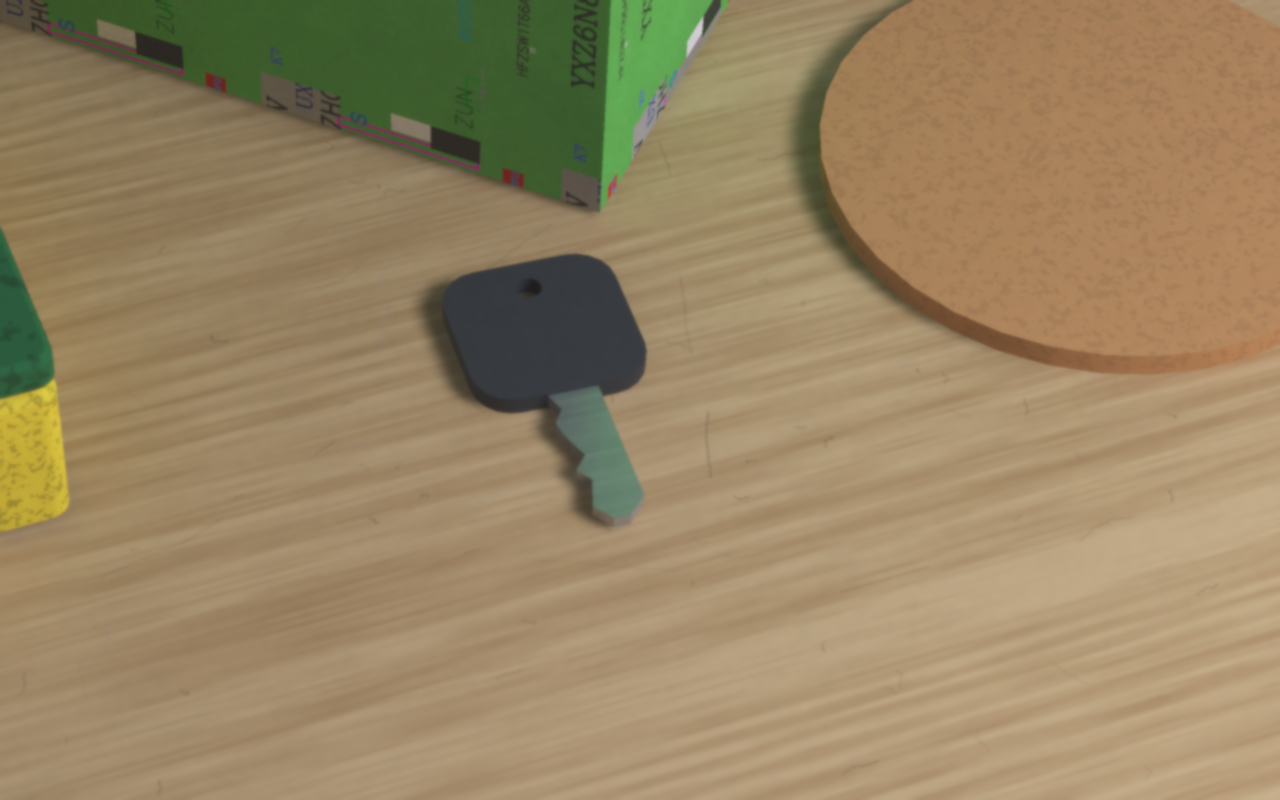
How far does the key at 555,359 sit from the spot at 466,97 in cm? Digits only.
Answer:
4.6
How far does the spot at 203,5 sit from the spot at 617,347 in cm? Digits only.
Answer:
8.7
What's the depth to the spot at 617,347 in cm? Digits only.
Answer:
51.8
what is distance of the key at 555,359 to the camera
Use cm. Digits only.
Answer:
51.6
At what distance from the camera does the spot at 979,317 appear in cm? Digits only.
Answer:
52.5
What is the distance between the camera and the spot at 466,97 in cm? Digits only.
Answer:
53.5
